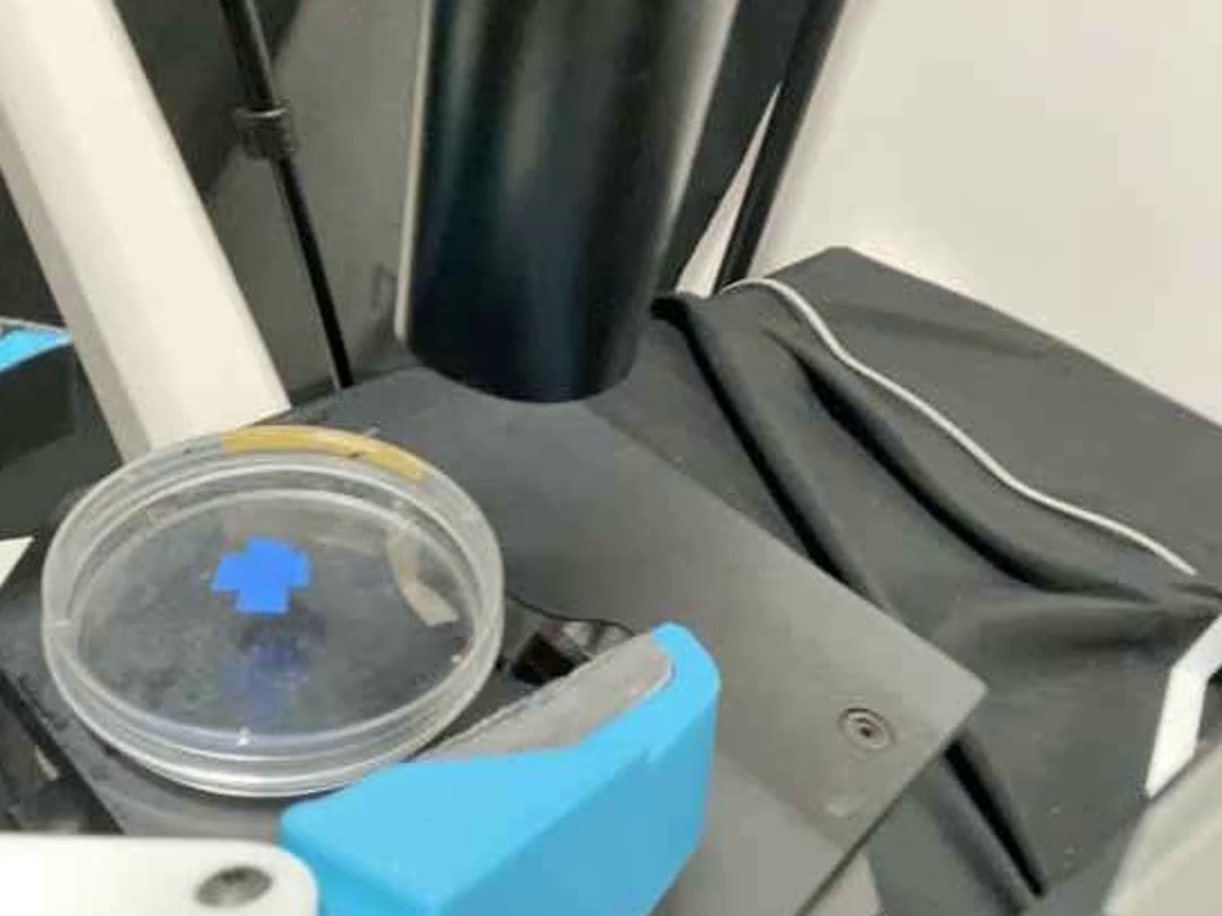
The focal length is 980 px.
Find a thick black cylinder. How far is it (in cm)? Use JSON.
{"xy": [559, 95], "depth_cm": 14.1}
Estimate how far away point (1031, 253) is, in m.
0.856
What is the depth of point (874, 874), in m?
0.428
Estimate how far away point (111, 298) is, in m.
0.275
